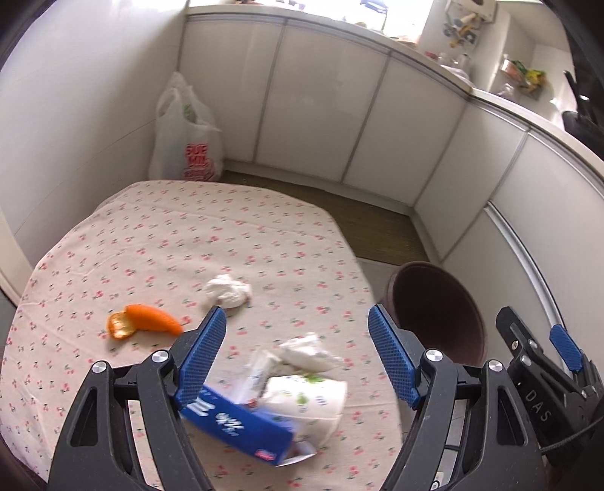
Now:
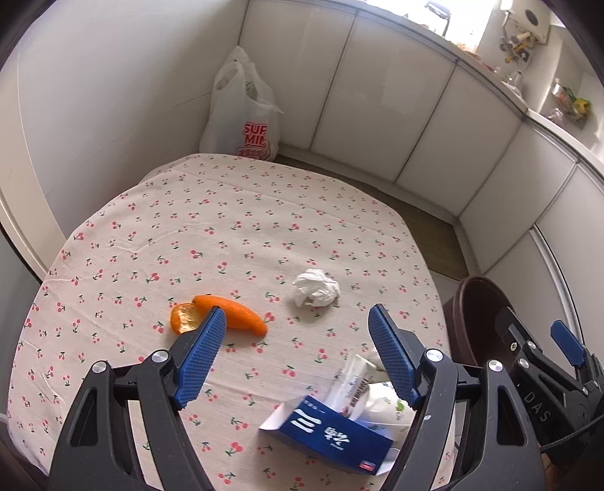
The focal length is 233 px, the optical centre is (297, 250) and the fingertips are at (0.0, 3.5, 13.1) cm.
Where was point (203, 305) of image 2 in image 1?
[133, 314]
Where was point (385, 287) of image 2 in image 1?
[302, 285]
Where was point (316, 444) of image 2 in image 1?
[211, 430]
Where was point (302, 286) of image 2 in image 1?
[210, 291]
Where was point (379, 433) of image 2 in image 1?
[281, 424]
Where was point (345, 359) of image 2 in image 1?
[252, 355]
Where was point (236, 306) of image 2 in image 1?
[158, 312]
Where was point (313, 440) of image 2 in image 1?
[207, 425]
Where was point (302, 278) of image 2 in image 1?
[210, 283]
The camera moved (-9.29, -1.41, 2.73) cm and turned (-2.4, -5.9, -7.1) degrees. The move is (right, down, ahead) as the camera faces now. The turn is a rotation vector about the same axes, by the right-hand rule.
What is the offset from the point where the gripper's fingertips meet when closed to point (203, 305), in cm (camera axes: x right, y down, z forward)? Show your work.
Match in image 1: (133, 314)
Lens distortion: too large to triangulate
Depth ≈ 22.5 cm
Right of the camera ≈ -9.8 cm
Down from the camera ≈ 5.8 cm
From the fingertips = (right, down, depth) − fingertips = (-9.8, 5.8, 22.5) − (0.0, 3.5, 13.1) = (-9.8, 2.3, 9.4) cm
Between the fingers? no
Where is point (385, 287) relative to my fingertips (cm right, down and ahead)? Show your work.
Match in image 1: (302, 285)
Lens distortion: too large to triangulate
Depth ≈ 32.6 cm
Right of the camera ≈ 13.1 cm
Down from the camera ≈ 5.6 cm
From the fingertips = (right, down, depth) − fingertips = (13.1, 5.6, 32.6) − (0.0, 3.5, 13.1) = (13.1, 2.1, 19.5) cm
Between the fingers? no
